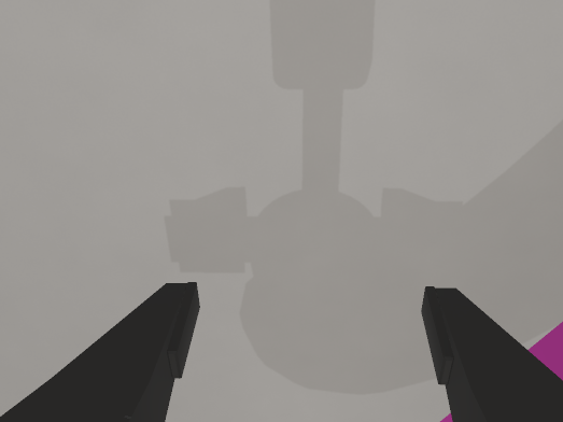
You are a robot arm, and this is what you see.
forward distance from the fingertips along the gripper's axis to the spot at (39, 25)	9.3 cm
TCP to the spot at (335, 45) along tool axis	9.5 cm
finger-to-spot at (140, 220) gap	12.8 cm
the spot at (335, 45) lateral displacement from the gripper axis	Right 0.8 cm
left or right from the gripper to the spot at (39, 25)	Left
